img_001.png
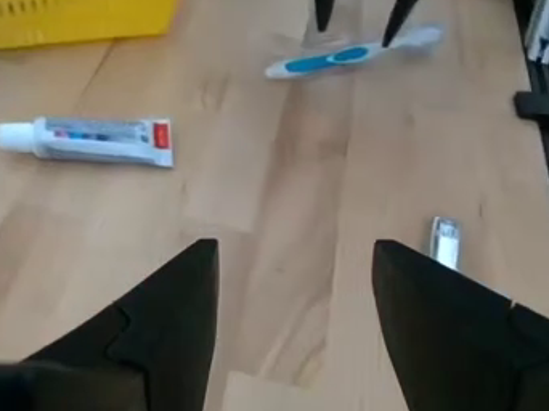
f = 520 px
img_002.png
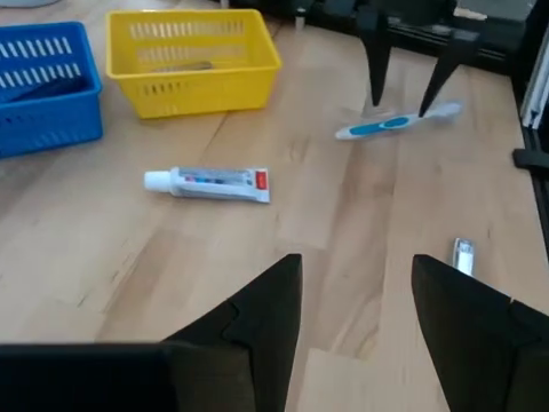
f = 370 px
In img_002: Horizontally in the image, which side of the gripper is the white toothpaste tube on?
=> left
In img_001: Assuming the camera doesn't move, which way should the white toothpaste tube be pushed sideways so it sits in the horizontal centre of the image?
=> right
